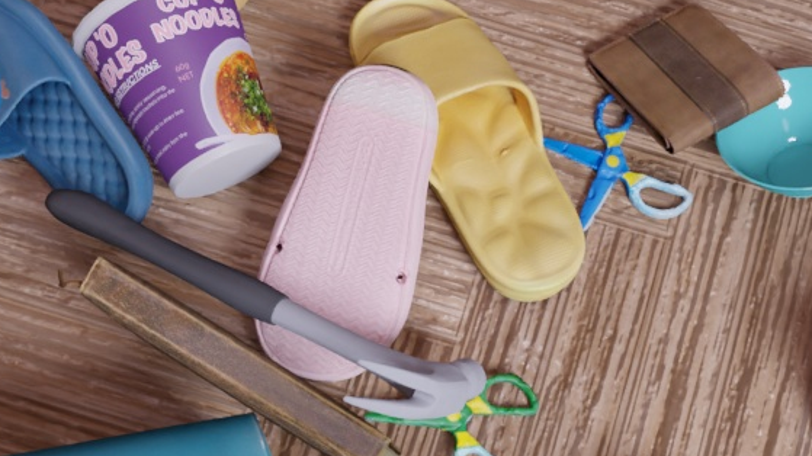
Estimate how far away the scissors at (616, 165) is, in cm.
98.6
